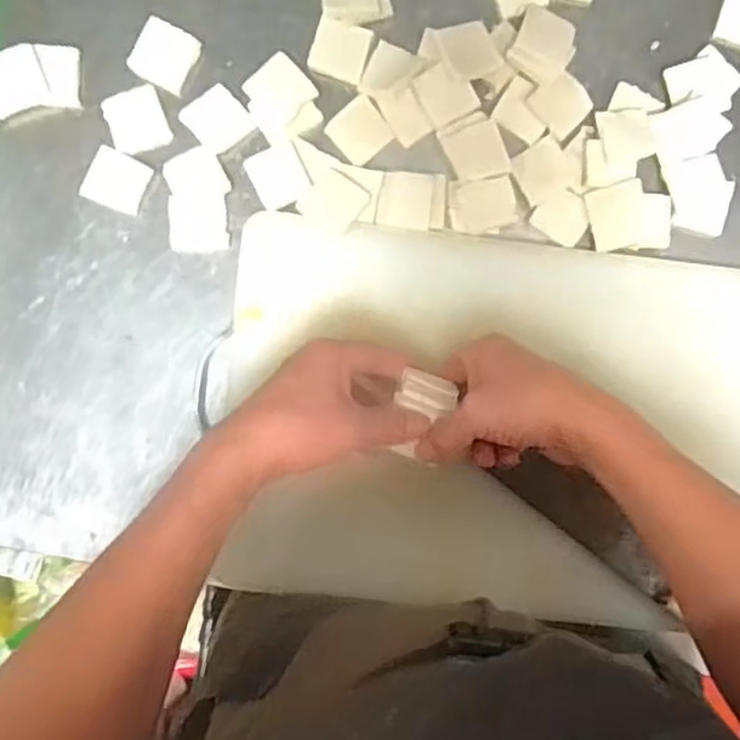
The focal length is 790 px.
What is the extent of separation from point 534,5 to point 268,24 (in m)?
0.210

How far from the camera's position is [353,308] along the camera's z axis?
0.615 metres

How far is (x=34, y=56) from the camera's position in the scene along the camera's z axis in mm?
651

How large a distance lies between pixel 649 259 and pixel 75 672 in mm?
495

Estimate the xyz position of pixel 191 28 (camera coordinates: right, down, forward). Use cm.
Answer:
(-13.9, -26.7, 65.7)

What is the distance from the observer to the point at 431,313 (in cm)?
61.4

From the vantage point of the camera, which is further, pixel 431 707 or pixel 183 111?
pixel 183 111

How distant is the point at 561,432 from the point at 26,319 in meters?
0.445

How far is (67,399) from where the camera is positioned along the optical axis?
0.656 meters

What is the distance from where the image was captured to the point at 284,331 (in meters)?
0.623

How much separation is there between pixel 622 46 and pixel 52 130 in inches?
18.00

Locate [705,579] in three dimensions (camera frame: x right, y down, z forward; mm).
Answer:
(174, 108, 390)

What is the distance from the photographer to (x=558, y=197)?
24.70 inches

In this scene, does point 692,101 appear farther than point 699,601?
Yes

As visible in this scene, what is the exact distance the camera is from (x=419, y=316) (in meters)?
0.614

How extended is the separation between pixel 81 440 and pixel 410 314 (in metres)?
0.285

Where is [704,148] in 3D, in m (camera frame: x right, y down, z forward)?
(0.263, -0.174, 0.614)

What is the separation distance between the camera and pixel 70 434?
65.6 cm

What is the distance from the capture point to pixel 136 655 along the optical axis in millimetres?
399

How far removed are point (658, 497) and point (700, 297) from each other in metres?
0.260

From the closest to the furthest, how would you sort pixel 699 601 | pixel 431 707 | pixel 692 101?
pixel 431 707 → pixel 699 601 → pixel 692 101

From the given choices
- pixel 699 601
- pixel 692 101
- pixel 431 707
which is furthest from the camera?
pixel 692 101

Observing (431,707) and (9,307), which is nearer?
(431,707)
